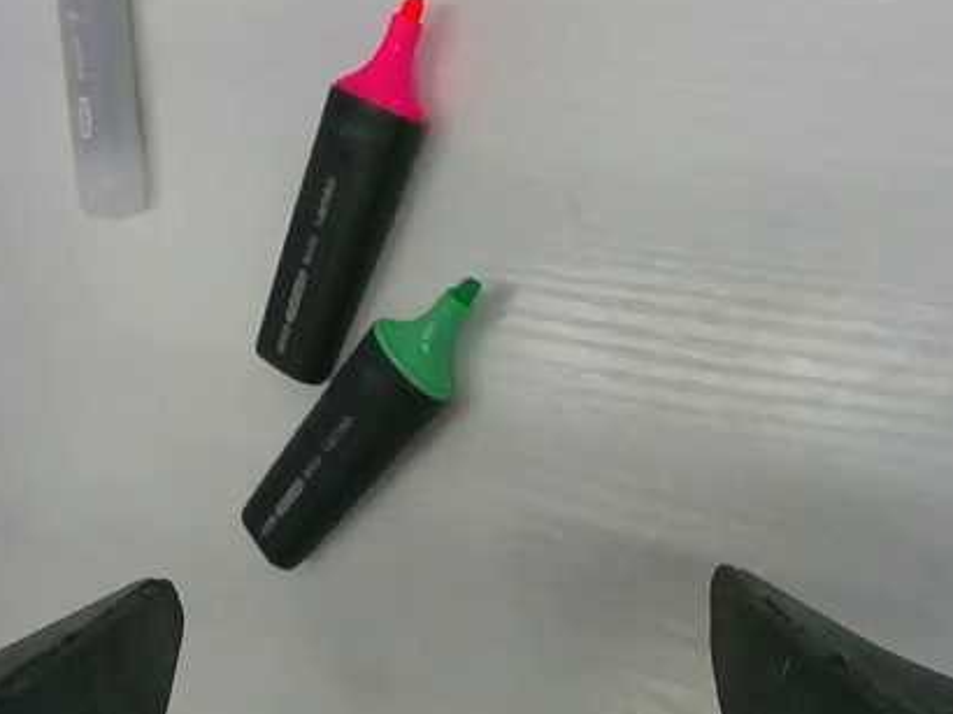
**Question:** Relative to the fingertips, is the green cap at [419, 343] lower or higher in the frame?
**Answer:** higher

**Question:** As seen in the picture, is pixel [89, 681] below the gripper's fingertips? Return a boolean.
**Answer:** true

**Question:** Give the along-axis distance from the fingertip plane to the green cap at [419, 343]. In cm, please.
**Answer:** 8.5

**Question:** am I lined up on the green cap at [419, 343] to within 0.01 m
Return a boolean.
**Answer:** false

